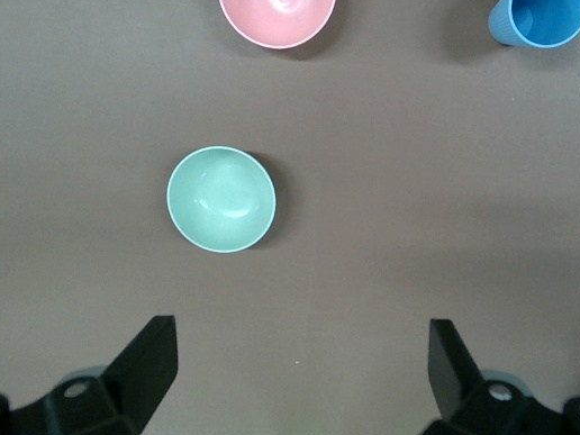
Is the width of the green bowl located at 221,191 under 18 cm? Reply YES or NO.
YES

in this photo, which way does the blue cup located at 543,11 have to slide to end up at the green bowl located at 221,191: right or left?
left

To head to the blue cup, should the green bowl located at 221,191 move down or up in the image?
up

